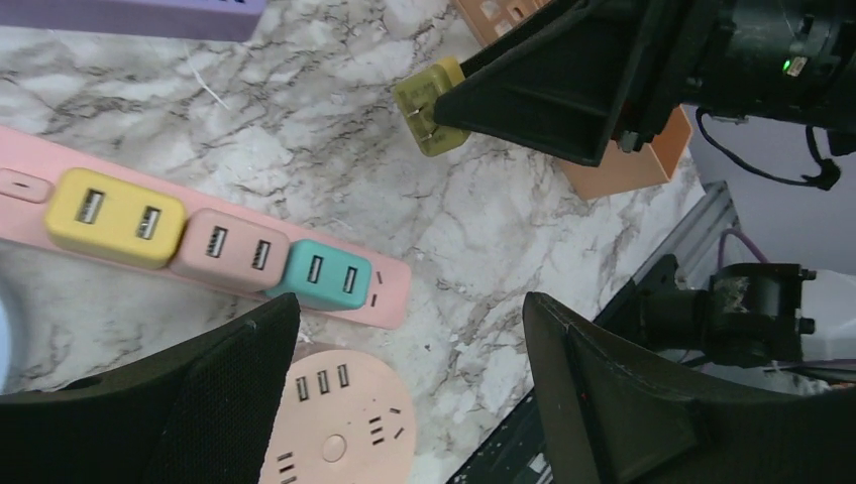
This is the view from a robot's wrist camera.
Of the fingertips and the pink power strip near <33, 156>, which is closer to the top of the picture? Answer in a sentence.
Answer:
The pink power strip near <33, 156> is closer to the top edge than the fingertips.
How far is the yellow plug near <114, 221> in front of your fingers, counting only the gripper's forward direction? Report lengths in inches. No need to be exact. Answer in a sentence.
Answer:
The fingertips would draw even with the yellow plug near <114, 221> after a forward move of 1 inch.
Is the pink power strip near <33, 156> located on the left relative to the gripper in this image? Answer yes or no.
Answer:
yes
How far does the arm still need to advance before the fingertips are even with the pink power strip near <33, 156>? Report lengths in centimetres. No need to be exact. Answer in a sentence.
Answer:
Counting only the direction the gripper points, the pink power strip near <33, 156> is ahead of the jaw tips by 6 centimetres.
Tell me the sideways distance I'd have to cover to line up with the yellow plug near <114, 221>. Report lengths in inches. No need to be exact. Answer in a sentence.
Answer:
The horizontal offset in the image from the tool tip to the yellow plug near <114, 221> is 4 inches left.
